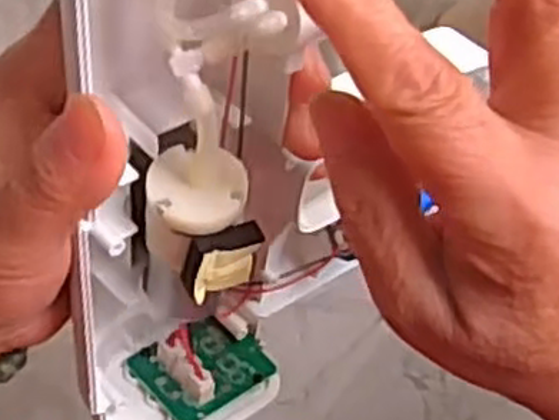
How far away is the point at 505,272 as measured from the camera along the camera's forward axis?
207 mm

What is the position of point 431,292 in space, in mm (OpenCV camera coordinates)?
(36, 20, 224)

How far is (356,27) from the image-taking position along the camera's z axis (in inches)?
7.66

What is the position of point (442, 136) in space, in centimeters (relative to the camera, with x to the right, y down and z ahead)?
(3.5, -1.6, 19.8)

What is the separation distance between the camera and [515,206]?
0.660ft

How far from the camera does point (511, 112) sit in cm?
20.6

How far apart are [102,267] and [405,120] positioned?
130mm

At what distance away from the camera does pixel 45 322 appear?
0.963ft

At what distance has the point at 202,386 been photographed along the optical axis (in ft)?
1.06

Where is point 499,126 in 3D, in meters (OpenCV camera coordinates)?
(0.048, -0.018, 0.202)

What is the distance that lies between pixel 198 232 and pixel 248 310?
0.335 feet

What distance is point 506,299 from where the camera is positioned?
0.702 ft

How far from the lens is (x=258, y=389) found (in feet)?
1.12

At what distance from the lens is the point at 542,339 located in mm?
224
